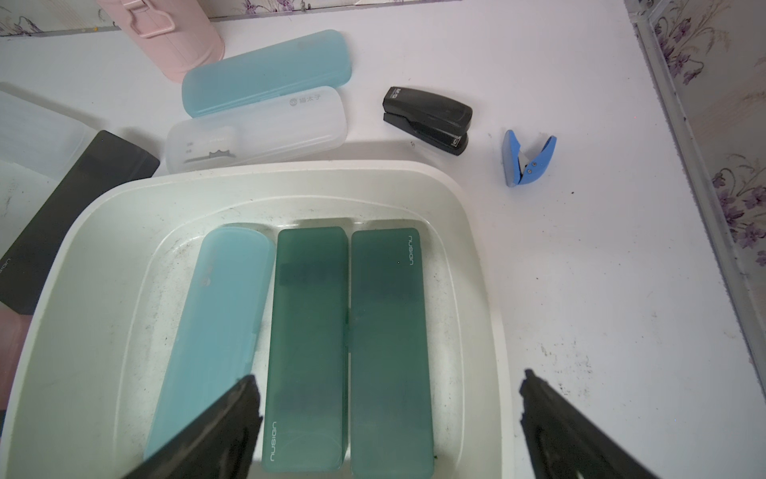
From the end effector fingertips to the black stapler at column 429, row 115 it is 10.5 inches.
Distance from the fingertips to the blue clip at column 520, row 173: 10.4 inches.
